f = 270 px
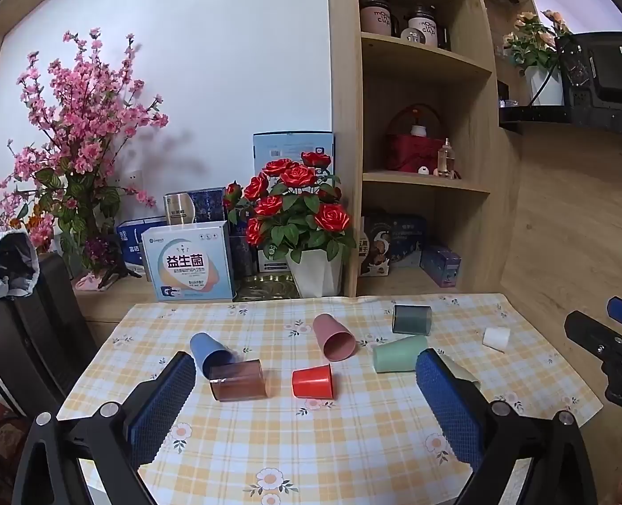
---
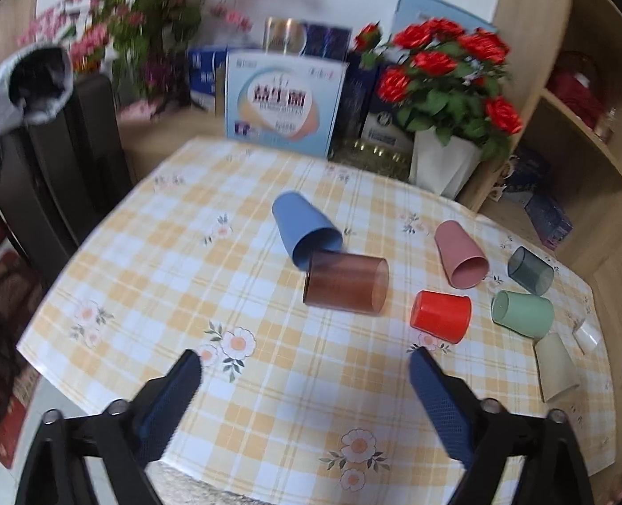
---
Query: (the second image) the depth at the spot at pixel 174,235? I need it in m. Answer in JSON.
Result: {"result_m": 0.374}
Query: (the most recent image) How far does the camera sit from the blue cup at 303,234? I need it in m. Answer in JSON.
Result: {"result_m": 0.322}
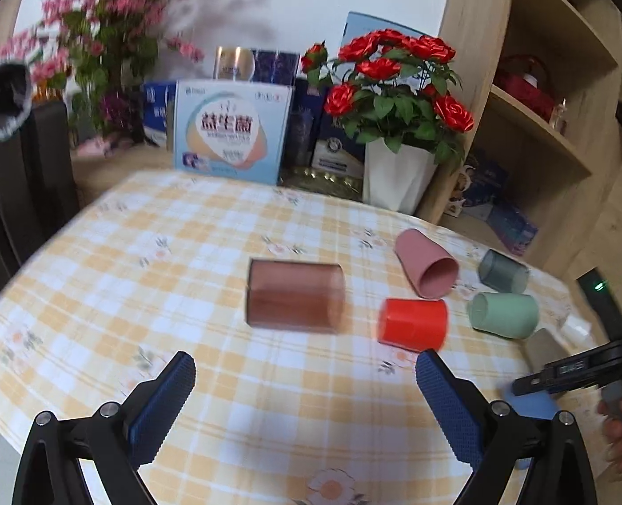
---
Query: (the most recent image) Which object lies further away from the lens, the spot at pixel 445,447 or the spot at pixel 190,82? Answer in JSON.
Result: {"result": "spot at pixel 190,82"}
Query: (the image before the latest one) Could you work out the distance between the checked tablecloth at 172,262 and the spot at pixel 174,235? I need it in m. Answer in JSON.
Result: {"result_m": 0.052}
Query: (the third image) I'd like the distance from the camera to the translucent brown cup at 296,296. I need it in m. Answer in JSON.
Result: {"result_m": 0.247}
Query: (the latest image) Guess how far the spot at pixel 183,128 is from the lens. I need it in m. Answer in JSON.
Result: {"result_m": 0.557}
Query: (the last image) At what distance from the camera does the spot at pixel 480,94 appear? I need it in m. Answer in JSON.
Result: {"result_m": 0.383}
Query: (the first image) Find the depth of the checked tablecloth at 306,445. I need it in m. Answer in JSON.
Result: {"result_m": 0.349}
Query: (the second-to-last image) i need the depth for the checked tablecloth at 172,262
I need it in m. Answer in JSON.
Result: {"result_m": 0.342}
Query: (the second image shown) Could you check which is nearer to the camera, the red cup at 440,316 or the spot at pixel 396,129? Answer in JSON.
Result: {"result": "red cup at 440,316"}
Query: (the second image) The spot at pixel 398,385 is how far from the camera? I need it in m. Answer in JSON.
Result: {"result_m": 0.281}
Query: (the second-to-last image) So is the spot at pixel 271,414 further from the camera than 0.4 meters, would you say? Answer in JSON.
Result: {"result": false}
